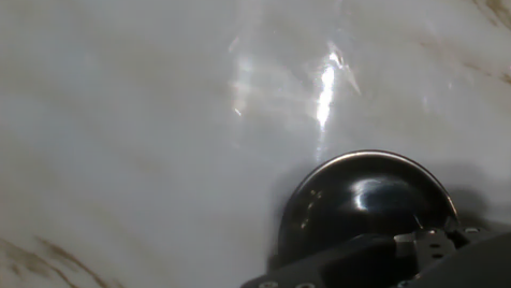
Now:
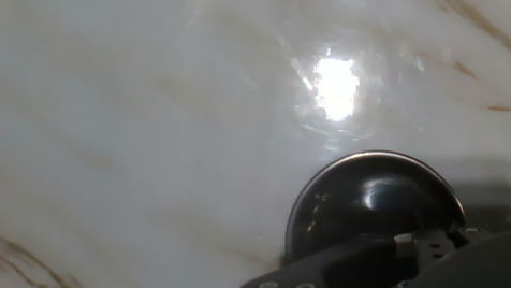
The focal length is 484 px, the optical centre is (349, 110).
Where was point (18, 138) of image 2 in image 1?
[65, 139]
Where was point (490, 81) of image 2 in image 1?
out of view
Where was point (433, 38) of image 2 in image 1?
[481, 50]
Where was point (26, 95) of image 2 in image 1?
[74, 96]
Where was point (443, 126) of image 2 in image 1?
[490, 137]
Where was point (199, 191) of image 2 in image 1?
[249, 197]
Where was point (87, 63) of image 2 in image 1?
[138, 66]
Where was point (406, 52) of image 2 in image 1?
[455, 63]
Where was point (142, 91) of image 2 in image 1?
[193, 95]
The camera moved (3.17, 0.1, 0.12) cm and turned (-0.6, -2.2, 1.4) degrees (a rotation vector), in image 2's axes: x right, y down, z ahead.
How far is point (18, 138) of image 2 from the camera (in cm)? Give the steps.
Same point in image 1: (65, 139)
Lens distortion: small
Without the rotation = (65, 139) rotated by (0.6, 2.2, -1.4) degrees = (90, 140)
Shift in x = 90 - 18 = 72 px
Pixels from centre = 90 - 349 = -259 px
Depth = (focal length × move right - pixels from centre × move ahead) / shift = (484 × 3.17 - (-259) × 0.12) / 72 = (1534.28 - (-31.08)) / 72 = 1565.36 / 72 = 21.7 cm
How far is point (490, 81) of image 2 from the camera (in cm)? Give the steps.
Same point in image 1: out of view, so can't triangulate
Depth ≈ 22.7 cm
